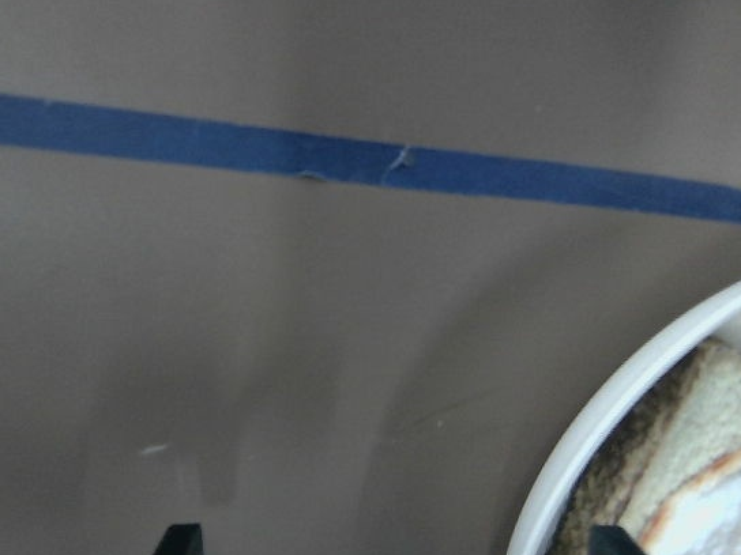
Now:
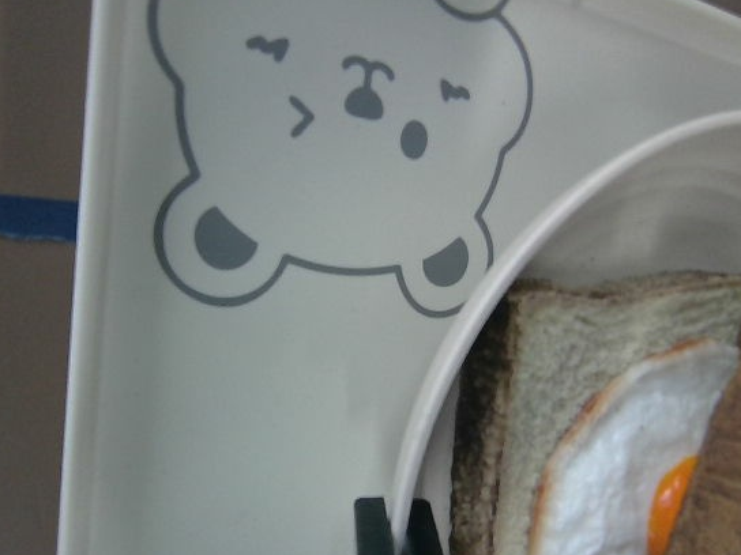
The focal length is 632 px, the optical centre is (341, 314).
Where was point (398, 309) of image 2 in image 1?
out of view
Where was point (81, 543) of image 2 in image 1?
out of view
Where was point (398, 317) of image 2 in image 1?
out of view
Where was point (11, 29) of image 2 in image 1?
out of view
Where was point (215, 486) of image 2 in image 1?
out of view
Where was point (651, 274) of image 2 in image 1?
out of view
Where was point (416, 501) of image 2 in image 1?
on the gripper
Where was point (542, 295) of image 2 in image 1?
moved
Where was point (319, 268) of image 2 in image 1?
out of view
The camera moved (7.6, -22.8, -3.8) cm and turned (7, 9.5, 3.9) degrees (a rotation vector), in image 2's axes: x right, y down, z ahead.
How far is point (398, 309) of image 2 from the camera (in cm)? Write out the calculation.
Same point in image 1: out of view, so can't triangulate
Estimated depth ≈ 19.5 cm
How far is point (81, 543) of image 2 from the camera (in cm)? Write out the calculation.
Same point in image 1: out of view, so can't triangulate
Estimated depth ≈ 16.2 cm
